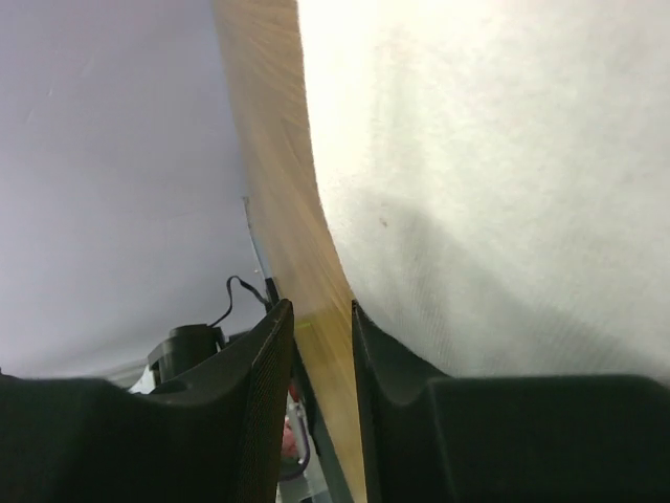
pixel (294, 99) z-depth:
0.18 m
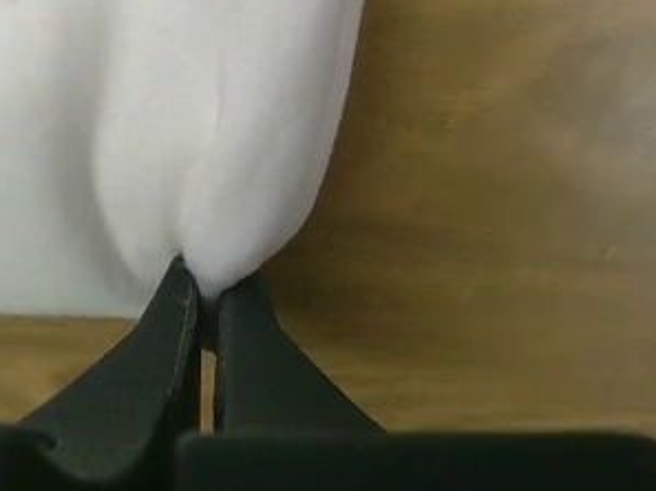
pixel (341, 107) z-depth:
0.13 m
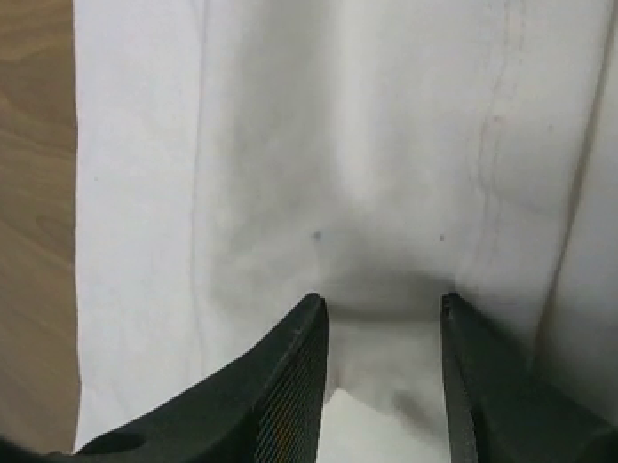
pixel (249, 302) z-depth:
0.17 m
